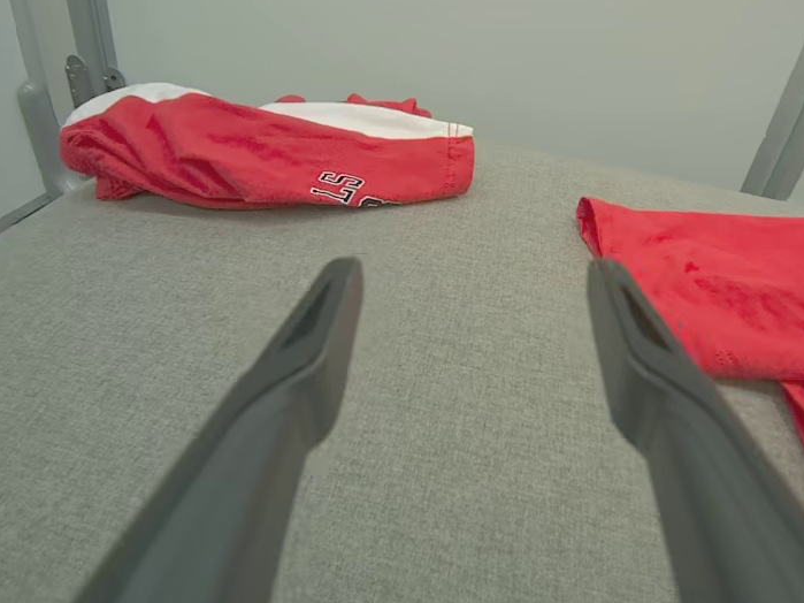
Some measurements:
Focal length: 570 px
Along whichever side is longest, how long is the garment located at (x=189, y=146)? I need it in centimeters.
Around 25.1 cm

